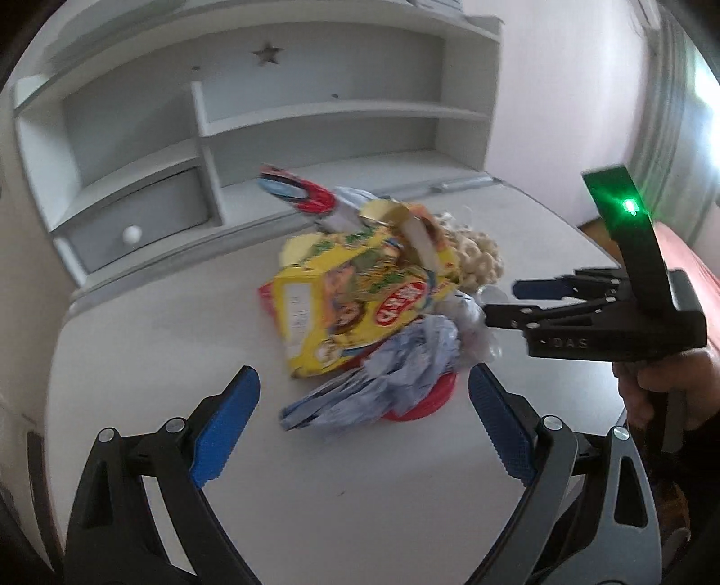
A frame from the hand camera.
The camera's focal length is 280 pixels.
Operator: closer to camera: the spot at pixel (551,186) or the spot at pixel (379,81)?
Robot: the spot at pixel (379,81)
Operator: For this image, is the camera closer to the spot at pixel (236,91) or not, when compared with the spot at pixel (336,290)? Return a boolean.
Robot: false
Operator: Where along the depth axis is the spot at pixel (299,145), counting from the camera in cm?
Robot: 43.7 cm
Operator: What's the depth of the spot at pixel (216,85) in this frame in cm?
Robot: 29.4 cm
Operator: Report the depth value at the spot at pixel (578,226). Measure in cm.
Robot: 156.8 cm
Operator: I need the actual distance from the spot at pixel (299,145) to the spot at pixel (336,290), not the on-screen one. Measure in cm.
Robot: 36.0 cm
